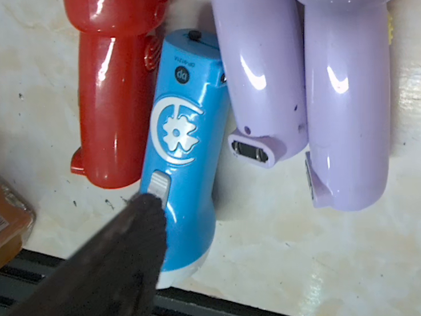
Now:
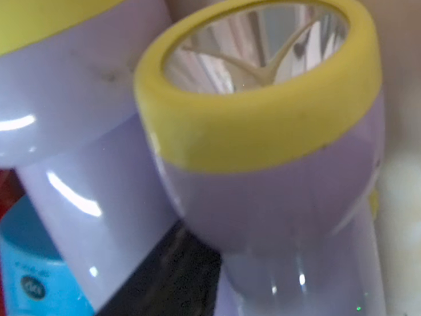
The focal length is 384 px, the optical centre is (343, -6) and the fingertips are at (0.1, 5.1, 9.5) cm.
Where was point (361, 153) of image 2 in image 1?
out of view
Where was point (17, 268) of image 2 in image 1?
[175, 61]
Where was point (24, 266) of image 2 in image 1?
[180, 59]
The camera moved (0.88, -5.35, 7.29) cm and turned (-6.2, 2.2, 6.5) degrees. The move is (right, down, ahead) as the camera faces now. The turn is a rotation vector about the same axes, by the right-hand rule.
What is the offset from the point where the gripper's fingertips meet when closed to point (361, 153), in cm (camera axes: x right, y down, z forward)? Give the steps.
Match in image 1: out of view, so can't triangulate
Depth by eye ~ 6.8 cm
Right of the camera ~ 0.3 cm
Down from the camera ~ 2.6 cm
Offset = (right, down, depth) - fingertips = (0.3, 2.6, 6.8) - (0.1, 5.1, 9.5) = (0.2, -2.5, -2.7) cm
Between the fingers? no
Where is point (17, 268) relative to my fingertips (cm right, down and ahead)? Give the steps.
Match in image 1: (175, 61)
Lens distortion: small
Without the rotation = (175, 61) rotated by (6.2, -2.2, -6.5) degrees = (166, 39)
Disparity in y = 39 - 268 = -229 px
Pixels from centre = 39 - (-6) = 45 px
Depth = (focal length * move down - pixels from centre * move ahead) / disparity = (384 * (-5.35) - 45 * 7.29) / (-229) = (-2054.4 - 328.05) / (-229) = -2382.45 / (-229) = 10.4 cm
Right of the camera ~ -8.8 cm
Down from the camera ~ 7.0 cm
Offset = (right, down, depth) - fingertips = (-8.8, 7.0, 10.4) - (0.1, 5.1, 9.5) = (-8.9, 1.9, 0.9) cm
Between the fingers? no
